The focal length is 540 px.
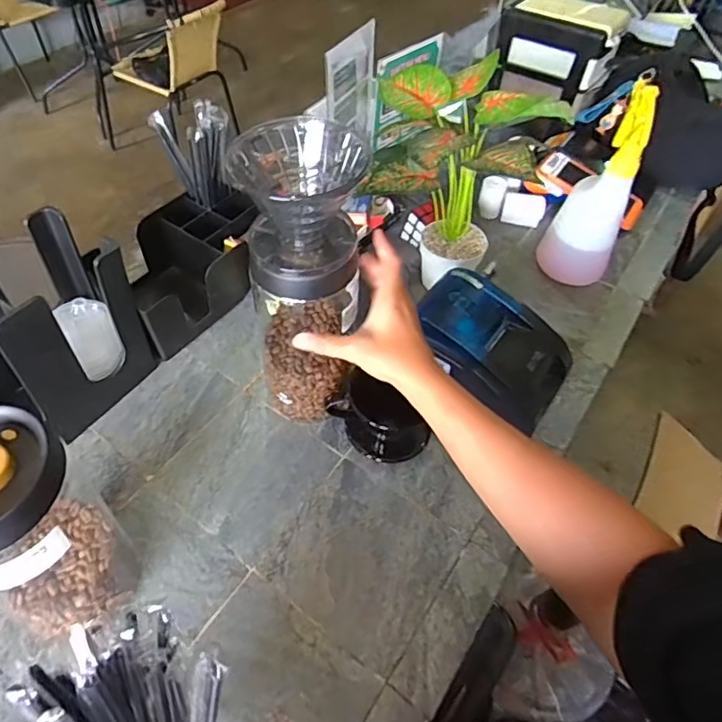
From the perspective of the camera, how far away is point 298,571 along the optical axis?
21.07 inches

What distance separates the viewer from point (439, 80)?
0.61 meters

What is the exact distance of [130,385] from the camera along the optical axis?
629mm

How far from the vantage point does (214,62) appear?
87.33 inches

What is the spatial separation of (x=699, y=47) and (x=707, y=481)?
83.9 centimetres

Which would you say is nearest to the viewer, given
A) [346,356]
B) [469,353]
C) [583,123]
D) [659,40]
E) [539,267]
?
[346,356]

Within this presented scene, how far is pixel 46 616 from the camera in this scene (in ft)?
1.42

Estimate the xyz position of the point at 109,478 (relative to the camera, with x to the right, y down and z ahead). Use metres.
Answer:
(-0.272, 0.125, 0.574)

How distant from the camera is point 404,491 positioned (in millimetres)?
593

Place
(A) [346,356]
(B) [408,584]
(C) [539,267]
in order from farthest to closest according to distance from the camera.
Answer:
(C) [539,267], (B) [408,584], (A) [346,356]

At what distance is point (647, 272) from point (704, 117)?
315 millimetres

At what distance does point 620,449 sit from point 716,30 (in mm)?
1089

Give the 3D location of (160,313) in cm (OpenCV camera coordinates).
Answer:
(-24.0, -5.7, 62.3)

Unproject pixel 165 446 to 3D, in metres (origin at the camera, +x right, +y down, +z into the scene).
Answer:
(-0.222, 0.095, 0.603)

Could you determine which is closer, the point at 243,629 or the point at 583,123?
the point at 243,629

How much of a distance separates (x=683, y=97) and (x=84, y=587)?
111.2 cm

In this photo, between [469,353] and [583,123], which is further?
[583,123]

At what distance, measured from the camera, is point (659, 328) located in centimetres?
184.8

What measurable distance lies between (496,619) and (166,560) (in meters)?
0.56

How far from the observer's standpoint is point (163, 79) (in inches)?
87.75

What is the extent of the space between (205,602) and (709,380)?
1828 millimetres

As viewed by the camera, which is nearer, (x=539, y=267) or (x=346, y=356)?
(x=346, y=356)

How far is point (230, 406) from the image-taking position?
0.64m
